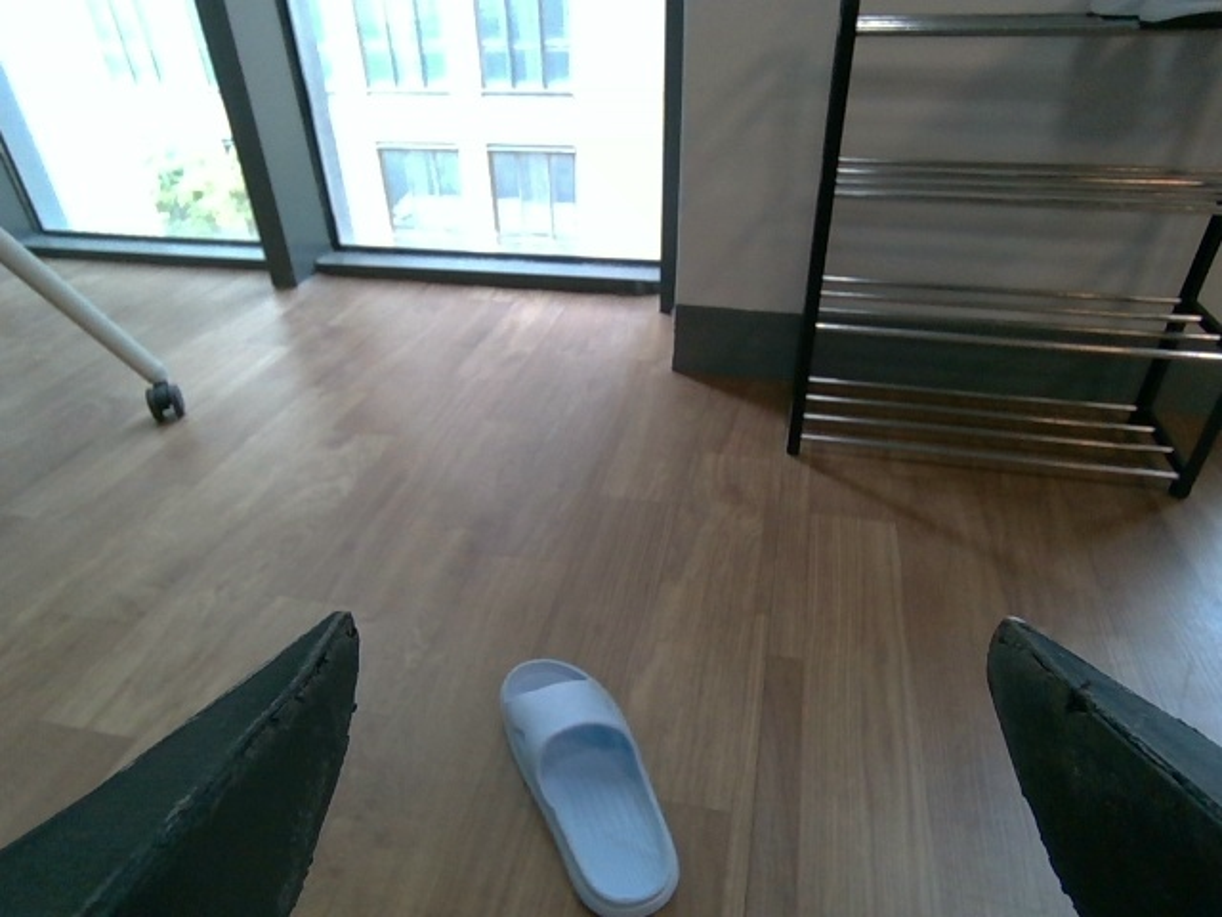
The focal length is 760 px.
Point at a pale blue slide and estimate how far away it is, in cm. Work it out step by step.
Location: (569, 740)
Opposite edges: (540, 810), (643, 763)
Size in the image = √((643 − 540)² + (810 − 763)²) = 113 px
True size ≈ 9.2 cm
Distance = focal length × true size / size in the image = 760 × 9.2 / 113 = 61.9 cm
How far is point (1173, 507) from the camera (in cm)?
96.8
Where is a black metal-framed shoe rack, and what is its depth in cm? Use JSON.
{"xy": [1110, 438], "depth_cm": 112.4}
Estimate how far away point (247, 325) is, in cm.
149.9
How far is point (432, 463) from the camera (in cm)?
107.4
